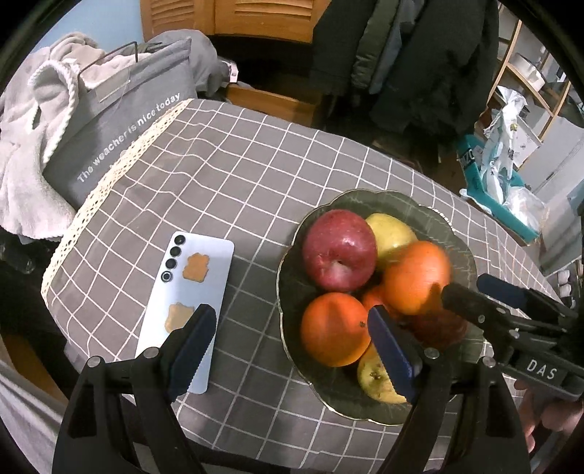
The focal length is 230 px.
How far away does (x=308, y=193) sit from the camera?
0.924 feet

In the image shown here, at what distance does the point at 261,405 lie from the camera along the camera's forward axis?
16.5 centimetres

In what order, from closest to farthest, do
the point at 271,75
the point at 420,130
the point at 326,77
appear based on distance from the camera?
1. the point at 326,77
2. the point at 420,130
3. the point at 271,75

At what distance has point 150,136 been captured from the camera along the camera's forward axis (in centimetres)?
26.9

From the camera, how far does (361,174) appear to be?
0.289 m

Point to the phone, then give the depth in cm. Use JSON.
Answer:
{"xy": [204, 276], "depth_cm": 21.0}

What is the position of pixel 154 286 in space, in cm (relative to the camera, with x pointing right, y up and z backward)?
(-13.7, -4.1, -19.2)

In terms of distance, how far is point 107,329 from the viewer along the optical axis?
0.546 feet

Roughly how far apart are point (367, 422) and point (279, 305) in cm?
15.5

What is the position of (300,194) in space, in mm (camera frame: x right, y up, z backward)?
(12, 65, -280)

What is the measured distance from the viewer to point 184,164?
0.878ft

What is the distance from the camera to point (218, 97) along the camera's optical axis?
2.043ft

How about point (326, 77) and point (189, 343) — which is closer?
point (189, 343)

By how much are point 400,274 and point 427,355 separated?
0.102 metres

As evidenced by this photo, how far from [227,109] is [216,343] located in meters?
0.334

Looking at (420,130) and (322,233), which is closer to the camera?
(322,233)

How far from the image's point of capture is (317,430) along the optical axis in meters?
0.155

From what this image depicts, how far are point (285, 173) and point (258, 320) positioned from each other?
0.620 ft
